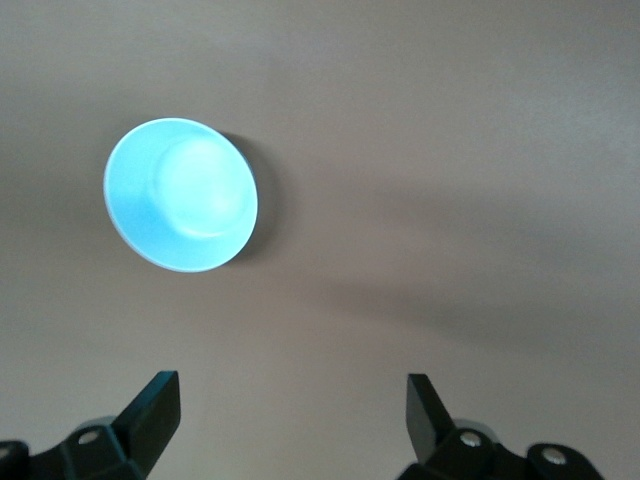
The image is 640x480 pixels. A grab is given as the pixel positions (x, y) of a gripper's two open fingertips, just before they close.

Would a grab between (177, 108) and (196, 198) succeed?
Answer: Yes

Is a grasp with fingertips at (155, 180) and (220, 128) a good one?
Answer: No

